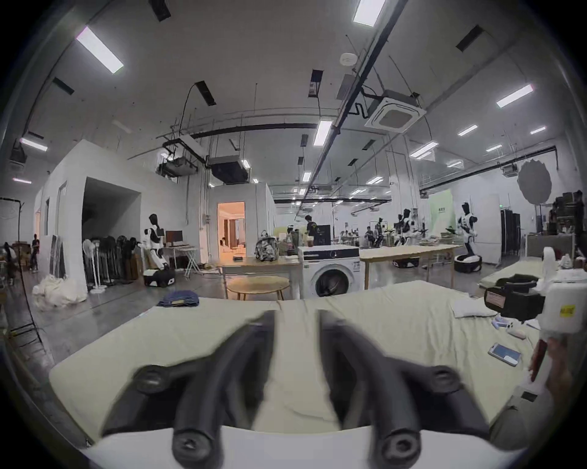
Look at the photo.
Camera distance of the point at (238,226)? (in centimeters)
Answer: roughly 689.5 centimeters
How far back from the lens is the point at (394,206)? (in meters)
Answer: roughly 6.477 meters
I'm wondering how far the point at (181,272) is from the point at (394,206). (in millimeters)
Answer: roughly 8251 millimeters
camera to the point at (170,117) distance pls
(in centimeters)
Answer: roughly 420.1 centimeters
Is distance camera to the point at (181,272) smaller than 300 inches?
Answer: yes
